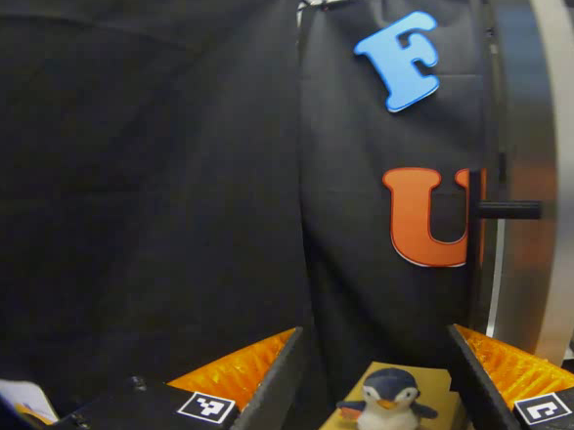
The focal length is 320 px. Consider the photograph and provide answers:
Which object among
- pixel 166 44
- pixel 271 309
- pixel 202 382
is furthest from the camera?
pixel 271 309

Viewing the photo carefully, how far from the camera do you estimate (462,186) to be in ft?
2.376

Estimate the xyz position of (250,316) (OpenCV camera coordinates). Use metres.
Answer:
(-0.104, 0.282, 0.747)

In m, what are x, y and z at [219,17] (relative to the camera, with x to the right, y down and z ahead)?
(-0.229, -0.566, 0.661)

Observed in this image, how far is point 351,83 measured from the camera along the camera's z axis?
851 mm

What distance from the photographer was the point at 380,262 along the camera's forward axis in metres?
0.830

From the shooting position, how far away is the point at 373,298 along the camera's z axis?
84.9 centimetres

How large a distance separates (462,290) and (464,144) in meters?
0.469

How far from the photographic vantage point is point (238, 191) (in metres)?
0.742

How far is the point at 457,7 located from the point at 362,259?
37.81 inches

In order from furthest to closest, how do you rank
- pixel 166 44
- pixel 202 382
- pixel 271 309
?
pixel 271 309
pixel 166 44
pixel 202 382

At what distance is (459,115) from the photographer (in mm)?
712

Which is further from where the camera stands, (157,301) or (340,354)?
(340,354)

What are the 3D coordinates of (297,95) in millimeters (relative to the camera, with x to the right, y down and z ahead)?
(14, -393, 857)

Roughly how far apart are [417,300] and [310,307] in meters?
0.305

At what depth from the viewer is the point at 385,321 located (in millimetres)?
841

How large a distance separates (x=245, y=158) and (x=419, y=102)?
0.507 m

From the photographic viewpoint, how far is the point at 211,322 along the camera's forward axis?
26.90 inches

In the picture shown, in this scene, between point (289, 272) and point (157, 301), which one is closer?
point (157, 301)

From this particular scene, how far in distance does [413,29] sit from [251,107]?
56.7cm

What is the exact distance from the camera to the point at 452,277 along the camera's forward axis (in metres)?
0.751

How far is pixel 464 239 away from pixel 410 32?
2.425ft
